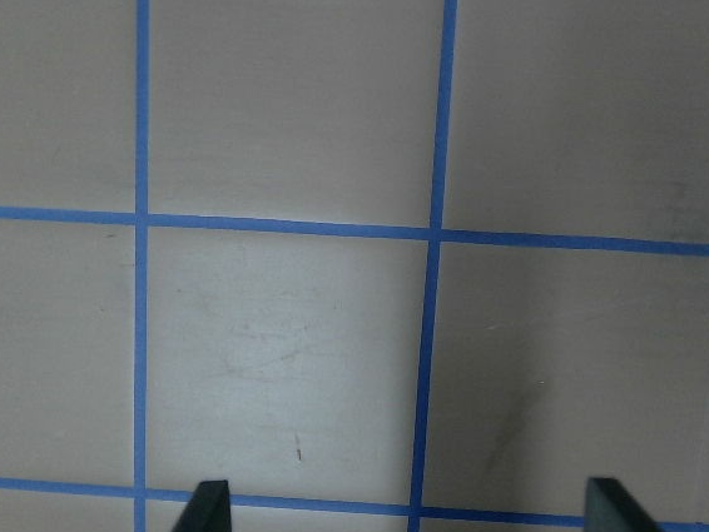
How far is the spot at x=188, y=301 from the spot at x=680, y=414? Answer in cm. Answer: around 42.5 cm
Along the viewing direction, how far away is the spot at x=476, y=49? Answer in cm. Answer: around 45.6 cm
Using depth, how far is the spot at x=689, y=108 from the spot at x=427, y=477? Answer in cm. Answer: around 37.0 cm
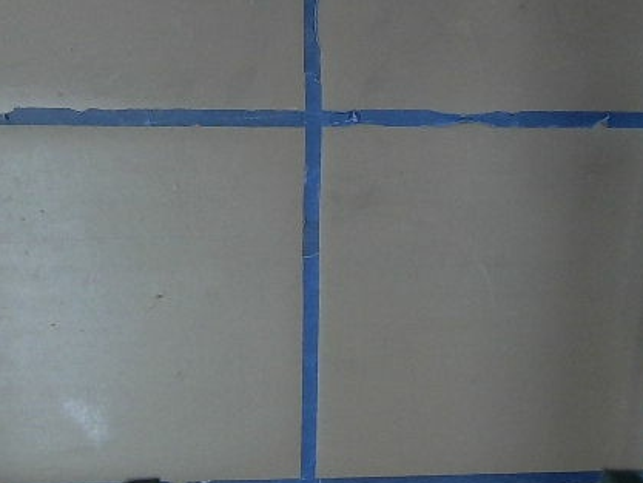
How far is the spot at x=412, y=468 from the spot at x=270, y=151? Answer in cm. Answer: around 23.0 cm
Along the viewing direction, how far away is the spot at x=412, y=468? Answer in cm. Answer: around 47.8 cm
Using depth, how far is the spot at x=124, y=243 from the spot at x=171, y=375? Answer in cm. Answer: around 9.0 cm
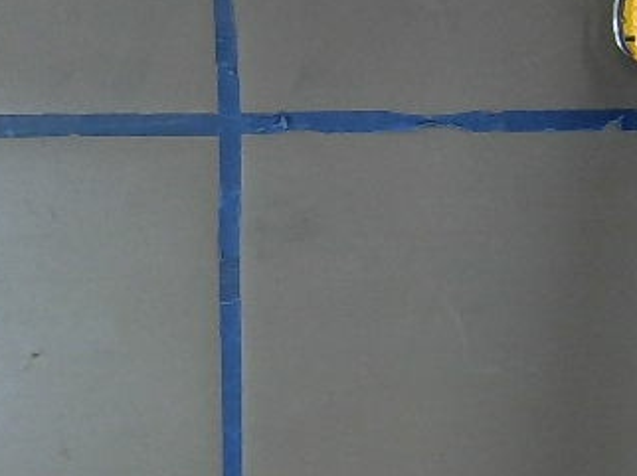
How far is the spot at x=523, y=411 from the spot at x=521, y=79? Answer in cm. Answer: around 16.6 cm
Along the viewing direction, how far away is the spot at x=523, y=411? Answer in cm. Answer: around 46.4 cm
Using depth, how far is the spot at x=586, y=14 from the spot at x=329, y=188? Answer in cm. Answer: around 13.9 cm
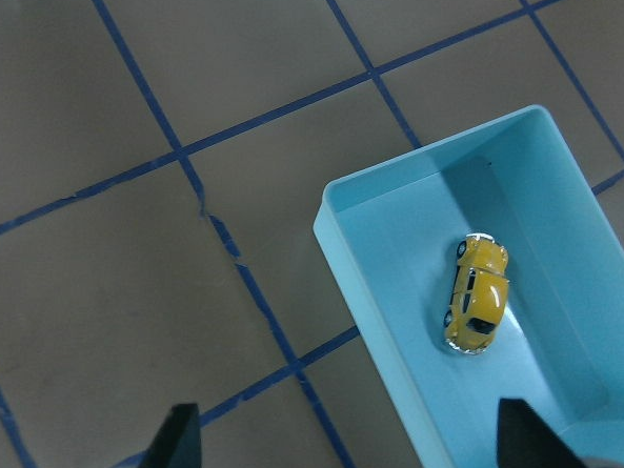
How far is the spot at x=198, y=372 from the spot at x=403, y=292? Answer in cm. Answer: around 21.6 cm
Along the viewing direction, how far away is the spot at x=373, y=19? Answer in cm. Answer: around 56.7 cm
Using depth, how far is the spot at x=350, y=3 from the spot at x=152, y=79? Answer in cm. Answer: around 24.6 cm
